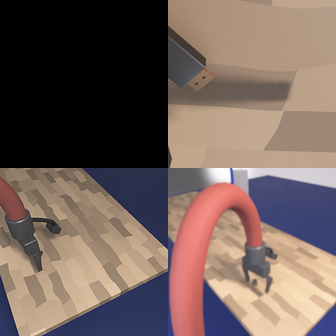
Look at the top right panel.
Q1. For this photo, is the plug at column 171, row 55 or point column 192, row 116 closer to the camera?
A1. The plug at column 171, row 55

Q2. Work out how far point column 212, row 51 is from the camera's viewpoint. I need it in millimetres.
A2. 135 millimetres

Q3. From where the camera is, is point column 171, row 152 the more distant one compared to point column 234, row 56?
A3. Yes

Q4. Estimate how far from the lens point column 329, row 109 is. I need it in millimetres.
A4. 172 millimetres

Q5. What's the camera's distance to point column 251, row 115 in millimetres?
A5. 168 millimetres

